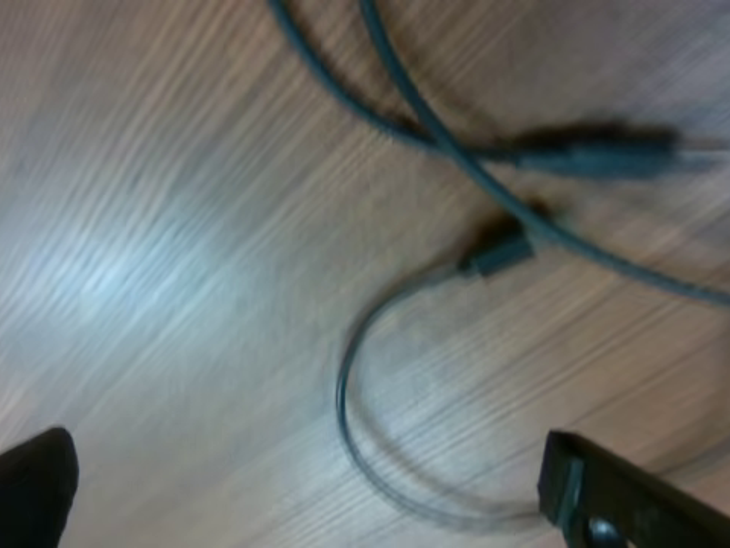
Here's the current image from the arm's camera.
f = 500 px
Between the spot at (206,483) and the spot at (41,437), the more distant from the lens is the spot at (206,483).
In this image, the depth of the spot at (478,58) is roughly 5.2 in.
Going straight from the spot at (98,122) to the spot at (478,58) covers 4.6 in.
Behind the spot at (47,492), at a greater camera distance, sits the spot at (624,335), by 3.5 in.
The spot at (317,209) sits 6.2 in from the camera.
